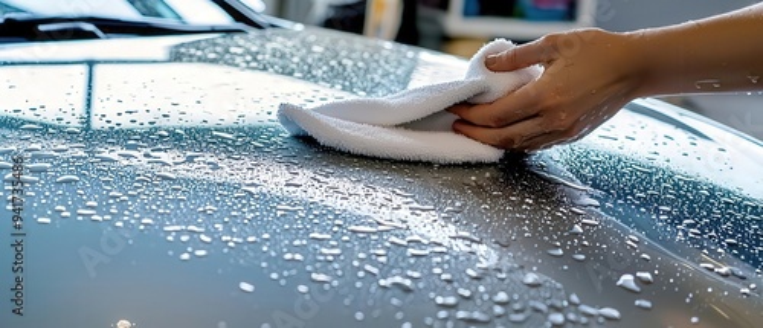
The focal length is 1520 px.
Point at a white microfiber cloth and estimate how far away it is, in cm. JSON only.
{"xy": [412, 116], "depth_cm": 125.8}
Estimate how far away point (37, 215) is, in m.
1.02
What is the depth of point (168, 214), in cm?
104.2
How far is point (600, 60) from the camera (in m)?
1.23
